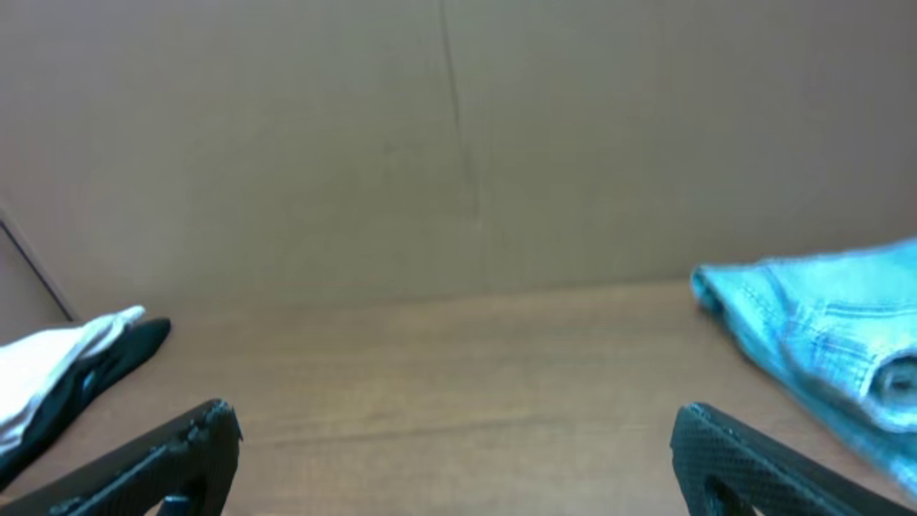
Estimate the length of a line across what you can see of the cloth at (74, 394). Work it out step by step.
True size ~ 4.6 cm
Edge pixels: (61, 379), (86, 407)
Apparent size = sqrt((86 - 61)**2 + (407 - 379)**2) = 38 px
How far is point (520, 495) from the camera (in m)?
0.349
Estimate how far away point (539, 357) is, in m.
0.507
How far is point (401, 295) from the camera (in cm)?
70.6
